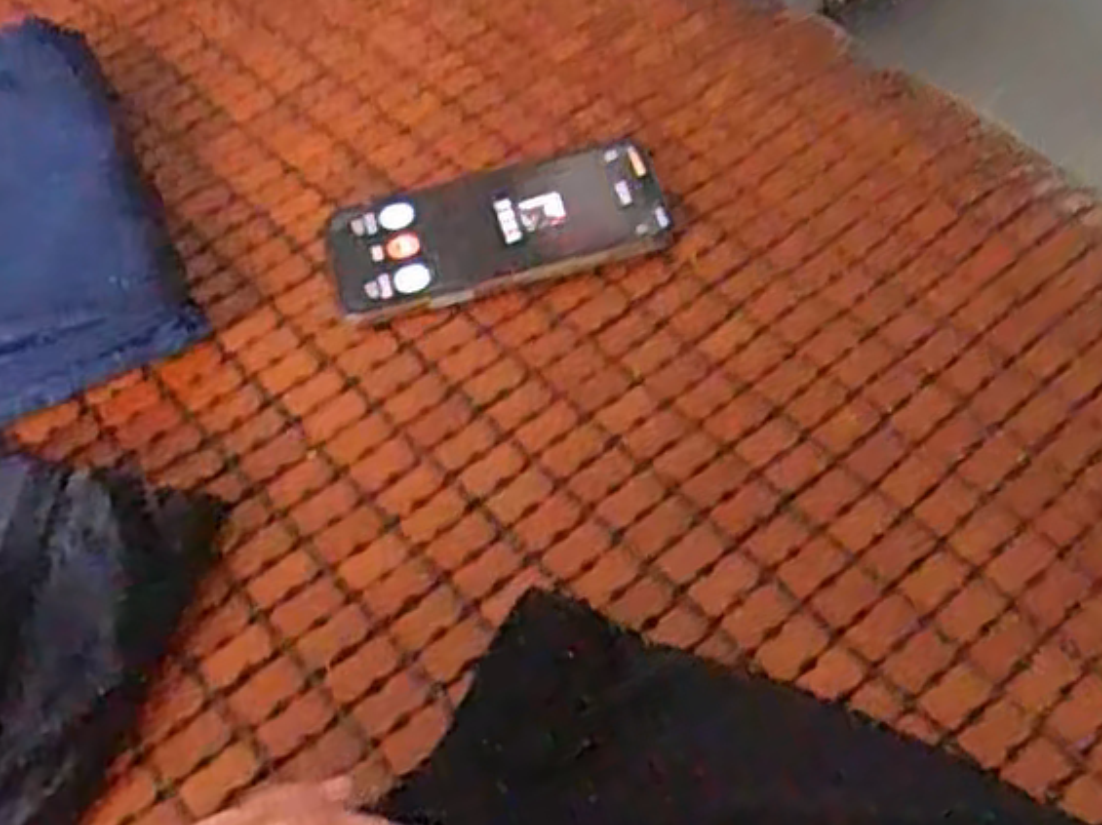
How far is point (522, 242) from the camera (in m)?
0.63
